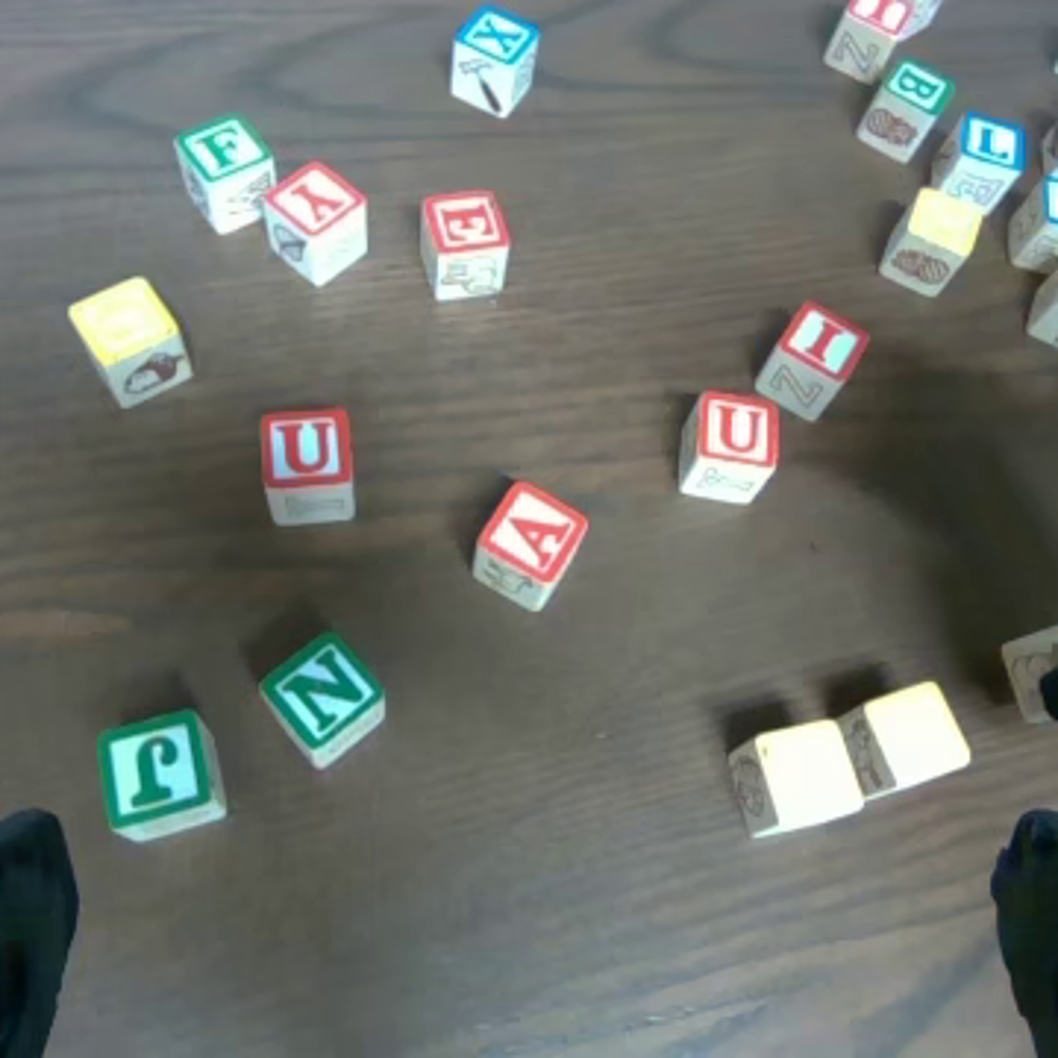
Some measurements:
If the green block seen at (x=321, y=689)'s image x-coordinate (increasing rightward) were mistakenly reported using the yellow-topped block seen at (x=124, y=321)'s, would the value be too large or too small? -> too small
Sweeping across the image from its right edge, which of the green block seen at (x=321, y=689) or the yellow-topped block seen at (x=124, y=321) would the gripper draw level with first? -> the green block
